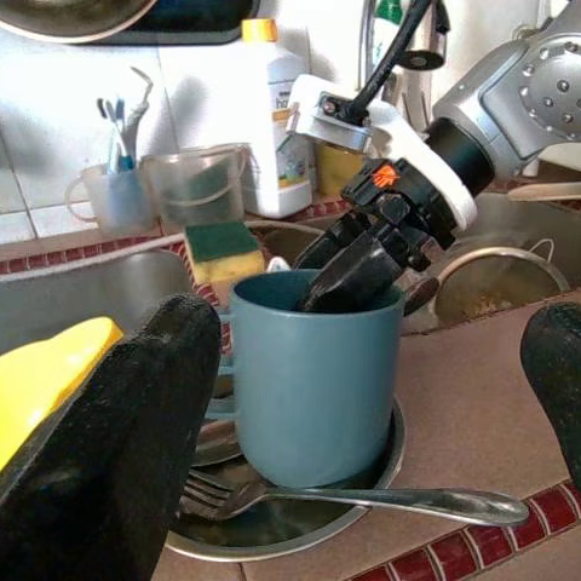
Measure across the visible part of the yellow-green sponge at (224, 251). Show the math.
True span ≈ 6.8 cm
Endpoints: (188, 256), (259, 247)
Span in the image = sqrt((259 - 188)^2 + (256 - 247)^2) = 72 px
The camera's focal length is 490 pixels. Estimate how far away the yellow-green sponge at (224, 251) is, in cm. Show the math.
Distance = focal length * true span / span in the image = 490 * 6.8 / 72 = 46.3 cm
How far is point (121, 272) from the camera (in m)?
0.562
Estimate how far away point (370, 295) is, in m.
0.243
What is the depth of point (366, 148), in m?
0.241
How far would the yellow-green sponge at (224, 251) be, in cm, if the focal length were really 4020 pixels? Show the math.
Distance = focal length * true span / span in the image = 4020 * 6.8 / 72 = 379.7 cm
